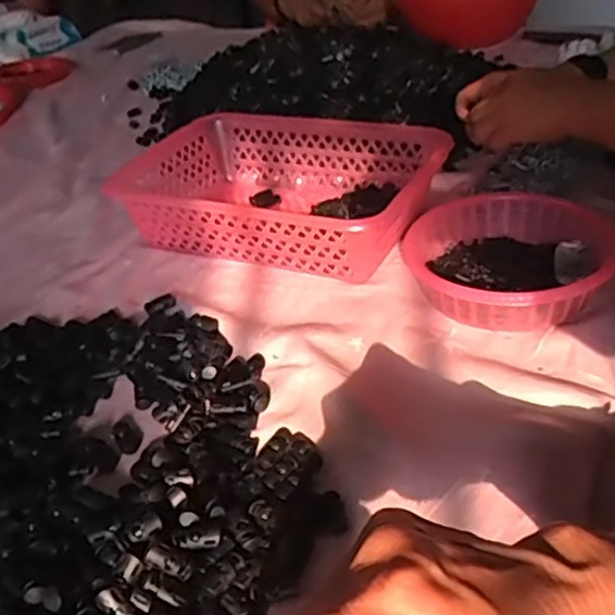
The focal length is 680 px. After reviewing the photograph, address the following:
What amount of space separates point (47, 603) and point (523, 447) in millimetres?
300

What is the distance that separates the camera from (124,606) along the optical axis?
0.345m

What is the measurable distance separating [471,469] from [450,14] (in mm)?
1021

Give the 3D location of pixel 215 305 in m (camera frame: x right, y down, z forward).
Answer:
(-0.081, 0.000, 0.606)

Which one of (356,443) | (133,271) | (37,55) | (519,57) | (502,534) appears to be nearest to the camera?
(502,534)

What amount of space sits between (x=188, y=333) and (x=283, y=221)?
0.126 meters

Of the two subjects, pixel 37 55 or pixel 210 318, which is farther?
pixel 37 55

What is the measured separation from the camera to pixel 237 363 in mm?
531

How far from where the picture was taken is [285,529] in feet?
1.291

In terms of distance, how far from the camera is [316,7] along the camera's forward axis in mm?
1240

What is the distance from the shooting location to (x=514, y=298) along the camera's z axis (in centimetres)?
49.2

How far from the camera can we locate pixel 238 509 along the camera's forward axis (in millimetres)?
397

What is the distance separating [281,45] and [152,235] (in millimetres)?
368

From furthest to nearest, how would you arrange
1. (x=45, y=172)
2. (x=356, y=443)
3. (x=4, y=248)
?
(x=45, y=172), (x=4, y=248), (x=356, y=443)

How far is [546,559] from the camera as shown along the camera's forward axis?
23.4cm

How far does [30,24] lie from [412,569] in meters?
1.434

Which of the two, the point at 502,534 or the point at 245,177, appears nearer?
the point at 502,534

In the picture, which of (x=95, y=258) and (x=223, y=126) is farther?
(x=223, y=126)

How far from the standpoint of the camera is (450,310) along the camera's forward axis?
0.548 m

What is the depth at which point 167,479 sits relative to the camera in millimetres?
420

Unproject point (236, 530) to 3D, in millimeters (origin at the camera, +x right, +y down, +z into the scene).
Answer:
(-42, 132, 386)

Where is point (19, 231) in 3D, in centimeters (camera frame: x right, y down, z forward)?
(-31.4, -7.9, 76.1)

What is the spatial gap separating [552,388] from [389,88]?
1.767 ft
